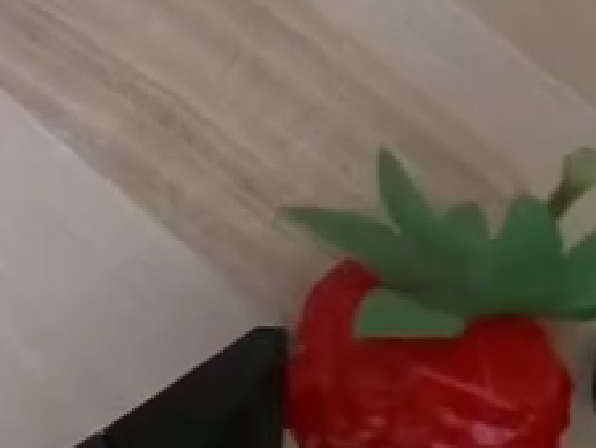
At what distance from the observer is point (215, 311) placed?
4.14 inches

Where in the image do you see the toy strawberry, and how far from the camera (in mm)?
[425, 401], 84 mm

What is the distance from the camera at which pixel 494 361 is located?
8.5 centimetres

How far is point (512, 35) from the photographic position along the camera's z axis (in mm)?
99

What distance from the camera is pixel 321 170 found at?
10.3 cm

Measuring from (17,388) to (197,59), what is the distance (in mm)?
46

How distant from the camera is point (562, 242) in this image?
0.098 meters

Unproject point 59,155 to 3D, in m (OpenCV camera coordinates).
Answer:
(-0.029, -0.008, 0.107)

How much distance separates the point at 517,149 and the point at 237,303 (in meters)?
0.038

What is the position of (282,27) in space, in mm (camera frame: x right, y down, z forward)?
(-2, -23, 103)

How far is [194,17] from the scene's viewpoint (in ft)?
0.342

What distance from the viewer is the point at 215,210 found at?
0.344ft

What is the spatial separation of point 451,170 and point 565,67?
18 millimetres

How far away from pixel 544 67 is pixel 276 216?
3.6 centimetres

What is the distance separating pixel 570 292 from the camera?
0.310 feet
